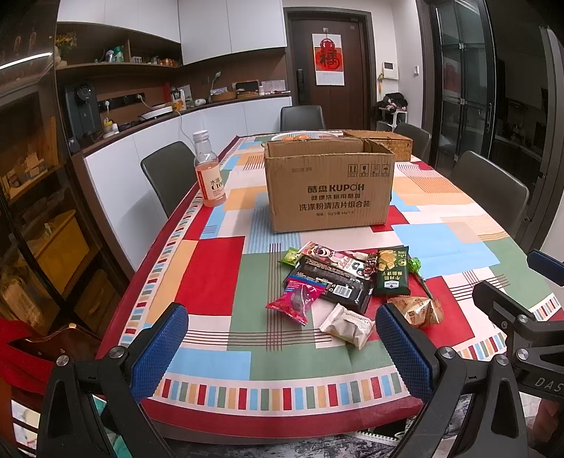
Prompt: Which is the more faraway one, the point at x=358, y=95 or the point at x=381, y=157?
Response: That's the point at x=358, y=95.

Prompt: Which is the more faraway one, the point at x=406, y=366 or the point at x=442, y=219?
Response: That's the point at x=442, y=219.

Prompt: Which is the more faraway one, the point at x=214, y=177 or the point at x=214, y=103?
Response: That's the point at x=214, y=103.

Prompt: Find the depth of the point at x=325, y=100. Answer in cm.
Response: About 233.8 cm from the camera.

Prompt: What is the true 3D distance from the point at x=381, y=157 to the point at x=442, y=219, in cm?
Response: roughly 24.9 cm

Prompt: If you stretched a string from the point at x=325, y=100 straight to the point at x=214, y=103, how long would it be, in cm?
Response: roughly 126.4 cm

